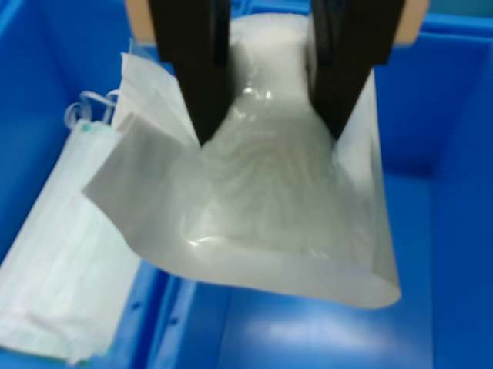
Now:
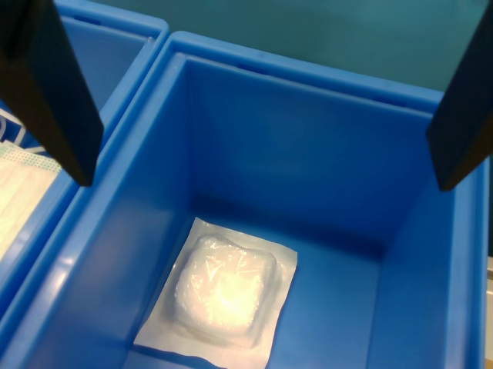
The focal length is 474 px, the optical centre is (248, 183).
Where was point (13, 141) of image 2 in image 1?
[101, 120]
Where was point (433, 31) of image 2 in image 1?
out of view
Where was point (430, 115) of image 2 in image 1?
[466, 39]
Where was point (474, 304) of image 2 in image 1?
out of view
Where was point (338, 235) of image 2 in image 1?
[389, 163]
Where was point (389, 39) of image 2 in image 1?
out of view
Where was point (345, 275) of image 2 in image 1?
[400, 195]
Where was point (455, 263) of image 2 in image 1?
out of view
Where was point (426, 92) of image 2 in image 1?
[460, 20]
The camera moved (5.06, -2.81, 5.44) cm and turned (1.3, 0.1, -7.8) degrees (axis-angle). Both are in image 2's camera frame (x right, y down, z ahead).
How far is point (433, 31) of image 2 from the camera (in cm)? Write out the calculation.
In image 1: out of view, so can't triangulate
Estimated depth ≈ 39.0 cm
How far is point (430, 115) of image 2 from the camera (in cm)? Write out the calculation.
In image 1: (466, 39)
Lens distortion: small
With the camera's turn undone = (466, 39) rotated by (-1.3, -0.1, 7.8) degrees = (480, 81)
Disparity in x = 480 - 430 = 50 px
Pixels from centre = 480 - 248 = 232 px
Depth = (focal length × move right - pixels from centre × move ahead) / disparity = (474 × 5.06 - 232 × 5.44) / 50 = (2398.44 - 1262.08) / 50 = 1136.36 / 50 = 22.7 cm
